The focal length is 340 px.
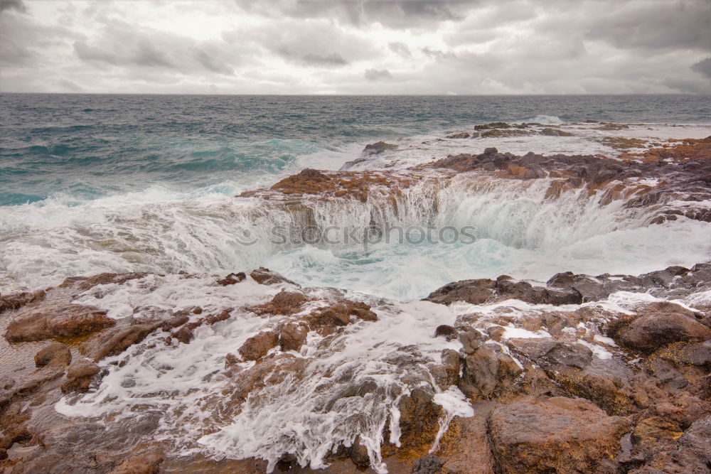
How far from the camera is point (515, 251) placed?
11.8 meters

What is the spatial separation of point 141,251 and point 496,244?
11528 millimetres

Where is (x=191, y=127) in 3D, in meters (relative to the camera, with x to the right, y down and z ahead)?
(-20.16, -13.47, 42.16)

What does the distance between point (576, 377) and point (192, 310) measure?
6855 mm

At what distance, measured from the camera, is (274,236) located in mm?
12930

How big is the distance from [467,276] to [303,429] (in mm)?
7319

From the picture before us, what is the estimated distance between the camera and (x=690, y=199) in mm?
11297

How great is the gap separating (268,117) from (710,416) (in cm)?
5835

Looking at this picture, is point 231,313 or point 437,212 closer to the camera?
point 231,313

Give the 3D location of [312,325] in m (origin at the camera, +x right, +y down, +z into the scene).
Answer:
(-0.83, 1.69, 6.59)

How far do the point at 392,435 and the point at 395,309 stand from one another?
337 centimetres

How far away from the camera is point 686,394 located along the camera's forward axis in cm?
398

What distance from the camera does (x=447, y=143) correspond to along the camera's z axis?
28.8 metres

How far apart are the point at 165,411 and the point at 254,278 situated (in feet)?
13.3

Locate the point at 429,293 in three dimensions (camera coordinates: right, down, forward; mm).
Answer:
(2012, 1521, 9281)

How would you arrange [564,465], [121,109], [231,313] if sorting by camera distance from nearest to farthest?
1. [564,465]
2. [231,313]
3. [121,109]

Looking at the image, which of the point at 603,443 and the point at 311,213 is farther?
the point at 311,213

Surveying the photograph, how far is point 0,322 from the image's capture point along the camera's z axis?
6629 mm

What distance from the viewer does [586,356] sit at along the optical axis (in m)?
5.14

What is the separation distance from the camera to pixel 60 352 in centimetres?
568

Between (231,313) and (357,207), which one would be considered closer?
(231,313)

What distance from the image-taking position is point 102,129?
39.1m

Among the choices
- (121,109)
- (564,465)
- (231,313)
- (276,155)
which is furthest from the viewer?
(121,109)
